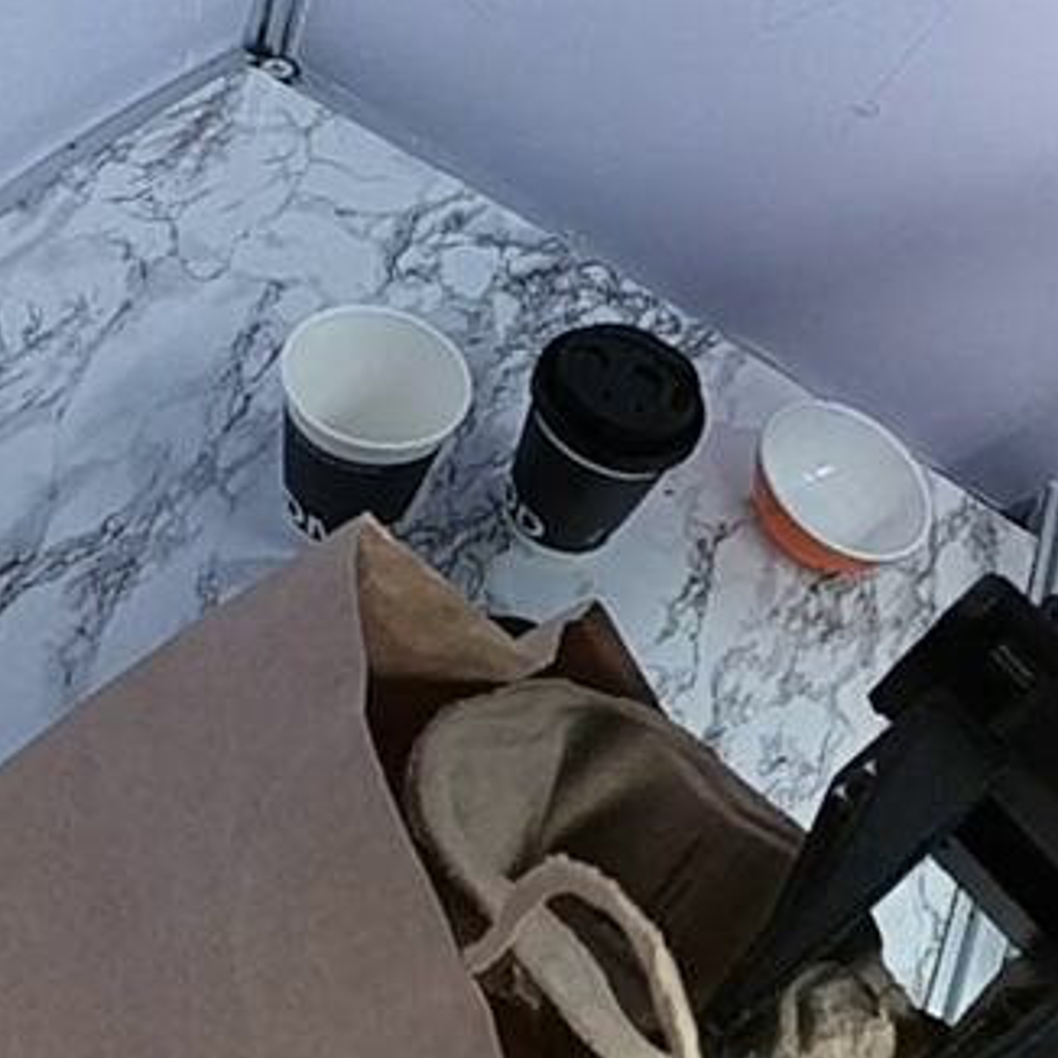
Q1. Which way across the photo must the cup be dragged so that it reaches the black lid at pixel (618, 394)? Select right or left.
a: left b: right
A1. b

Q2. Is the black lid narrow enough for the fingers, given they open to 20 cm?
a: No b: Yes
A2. b

